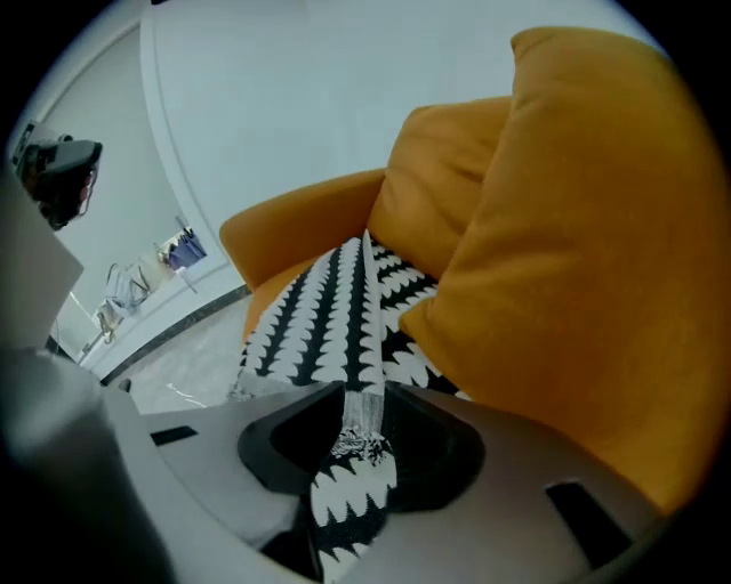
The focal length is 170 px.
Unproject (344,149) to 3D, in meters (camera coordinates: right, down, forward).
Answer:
(-0.139, -0.913, 0.929)

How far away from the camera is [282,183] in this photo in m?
0.886

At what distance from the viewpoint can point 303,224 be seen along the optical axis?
16.58 inches

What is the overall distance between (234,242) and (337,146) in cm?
96.5

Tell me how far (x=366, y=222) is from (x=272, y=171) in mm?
821

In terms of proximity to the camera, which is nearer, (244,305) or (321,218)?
(321,218)

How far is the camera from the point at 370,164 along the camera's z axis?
83.9 centimetres

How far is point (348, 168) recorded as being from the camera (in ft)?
3.228

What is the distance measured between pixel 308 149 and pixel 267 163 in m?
0.259

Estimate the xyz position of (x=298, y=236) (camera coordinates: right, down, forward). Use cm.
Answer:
(-18.0, -14.5, 43.3)

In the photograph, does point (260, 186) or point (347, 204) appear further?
point (260, 186)

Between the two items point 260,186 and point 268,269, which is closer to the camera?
point 268,269

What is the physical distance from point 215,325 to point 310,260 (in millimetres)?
853

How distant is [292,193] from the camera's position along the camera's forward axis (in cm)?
39.4

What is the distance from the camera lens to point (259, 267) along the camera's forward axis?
1.388 feet

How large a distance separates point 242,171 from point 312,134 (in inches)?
18.47

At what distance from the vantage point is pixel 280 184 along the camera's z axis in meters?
0.884

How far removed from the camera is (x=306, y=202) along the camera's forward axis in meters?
0.398

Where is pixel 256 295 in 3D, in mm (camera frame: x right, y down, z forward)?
(-291, 14, 414)

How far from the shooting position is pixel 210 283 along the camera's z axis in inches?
33.83

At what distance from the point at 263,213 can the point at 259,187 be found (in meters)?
0.729
